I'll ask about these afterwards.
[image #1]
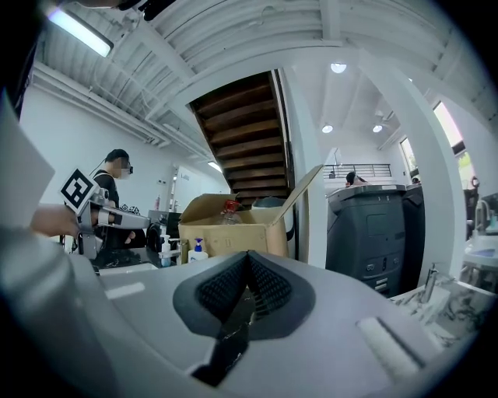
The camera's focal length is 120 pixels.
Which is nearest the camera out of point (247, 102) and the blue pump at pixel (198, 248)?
the blue pump at pixel (198, 248)
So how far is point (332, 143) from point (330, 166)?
approximately 1.01 m
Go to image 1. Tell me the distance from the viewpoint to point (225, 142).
approximately 1.89 m
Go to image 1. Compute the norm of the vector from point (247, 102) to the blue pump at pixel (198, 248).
approximately 1.80 m
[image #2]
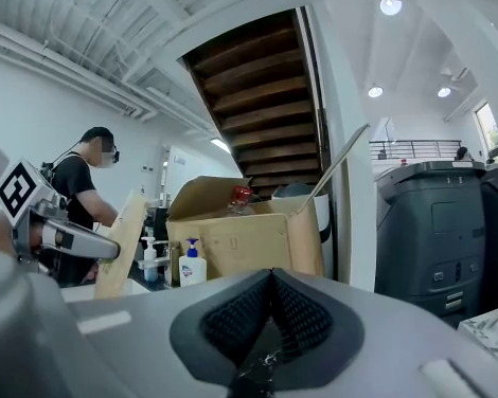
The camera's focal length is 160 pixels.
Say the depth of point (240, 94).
approximately 1.65 m
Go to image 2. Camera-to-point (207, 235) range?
approximately 0.49 m
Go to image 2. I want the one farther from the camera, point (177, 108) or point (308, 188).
point (177, 108)
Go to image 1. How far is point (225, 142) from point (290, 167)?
approximately 1.22 m
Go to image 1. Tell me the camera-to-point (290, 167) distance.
approximately 2.07 m
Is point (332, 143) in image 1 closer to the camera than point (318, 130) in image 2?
no
